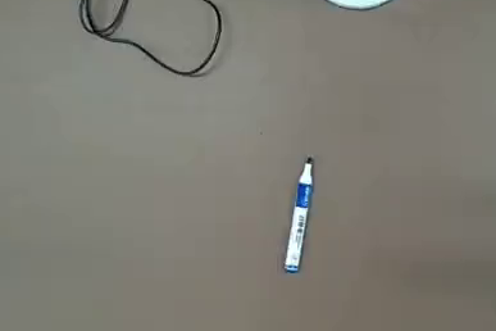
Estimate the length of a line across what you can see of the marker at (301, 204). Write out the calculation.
Physical size ≈ 13.7 cm
Edges: (290, 273), (310, 158)
Apparent size = √((310 - 290)² + (273 - 158)²) = 117 px
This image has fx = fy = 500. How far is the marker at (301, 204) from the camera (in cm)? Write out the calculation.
Depth = focal length · physical size / apparent size = 500 · 13.7 / 117 = 58.5 cm
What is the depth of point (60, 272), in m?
0.61
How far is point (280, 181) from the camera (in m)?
0.59
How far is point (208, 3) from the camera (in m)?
0.56
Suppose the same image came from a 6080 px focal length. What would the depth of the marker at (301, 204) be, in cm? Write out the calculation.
Depth = focal length · physical size / apparent size = 6080 · 13.7 / 117 = 711.9 cm
